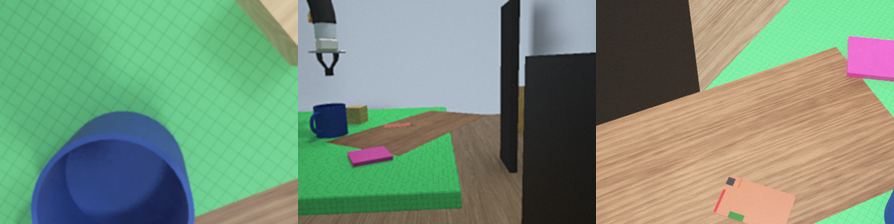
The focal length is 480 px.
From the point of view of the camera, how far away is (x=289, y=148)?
0.322 metres

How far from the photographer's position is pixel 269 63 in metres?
0.315

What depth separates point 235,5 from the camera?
31.1 cm

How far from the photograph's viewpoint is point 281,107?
1.045ft

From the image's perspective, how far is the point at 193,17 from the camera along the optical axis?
31.2cm

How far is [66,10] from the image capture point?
0.313 m

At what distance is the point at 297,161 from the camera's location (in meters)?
0.323

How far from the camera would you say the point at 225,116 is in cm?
32.0
